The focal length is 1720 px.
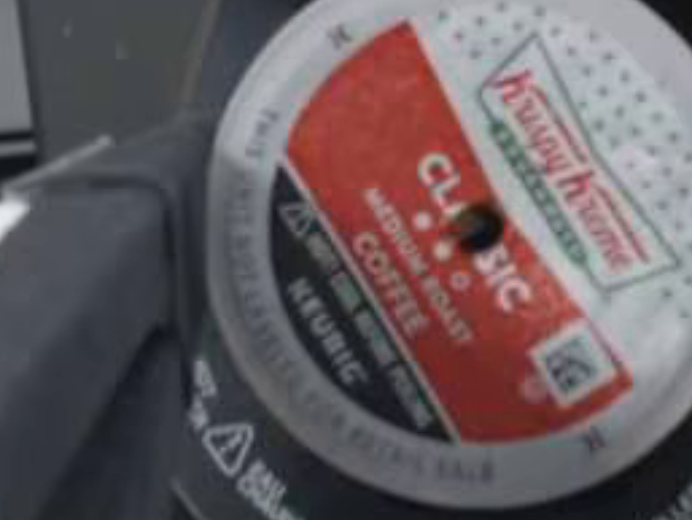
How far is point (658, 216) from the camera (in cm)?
11.6

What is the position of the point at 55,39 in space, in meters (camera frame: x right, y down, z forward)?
(-0.052, -0.040, 0.312)

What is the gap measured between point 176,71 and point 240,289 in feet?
0.598

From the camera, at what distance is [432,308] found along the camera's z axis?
0.120 meters

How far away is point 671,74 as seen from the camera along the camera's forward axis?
11.7 cm

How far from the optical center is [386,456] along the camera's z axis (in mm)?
123

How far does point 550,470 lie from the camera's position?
4.74 inches

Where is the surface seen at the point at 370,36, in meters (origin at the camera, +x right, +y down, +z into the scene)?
(0.002, -0.016, 0.120)

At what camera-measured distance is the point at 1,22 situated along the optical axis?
26.18 inches

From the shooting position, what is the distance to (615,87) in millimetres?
117

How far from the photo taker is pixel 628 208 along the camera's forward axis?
0.383 ft

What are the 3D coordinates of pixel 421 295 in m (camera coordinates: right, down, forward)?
(0.005, 0.002, 0.121)

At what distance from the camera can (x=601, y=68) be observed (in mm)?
117
